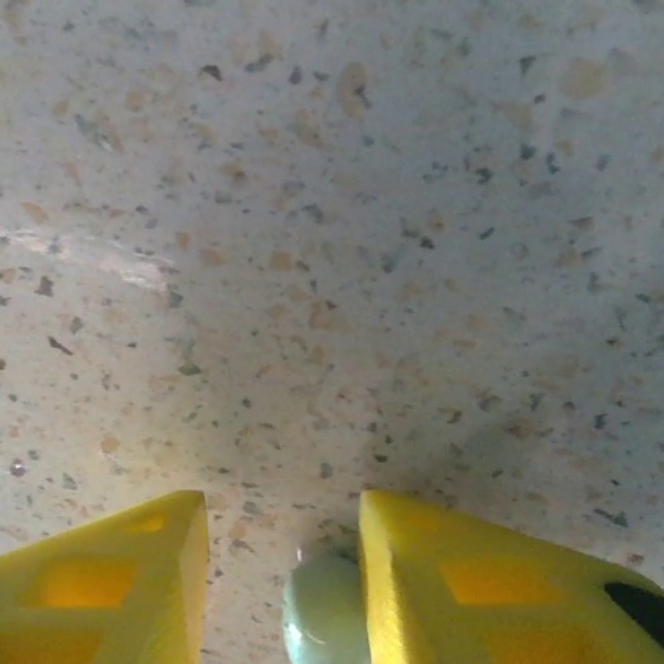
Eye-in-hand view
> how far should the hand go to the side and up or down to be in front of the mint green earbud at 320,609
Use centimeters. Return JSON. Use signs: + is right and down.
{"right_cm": 0.6, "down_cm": 1.1}
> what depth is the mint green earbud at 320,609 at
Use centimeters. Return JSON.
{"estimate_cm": 9.2}
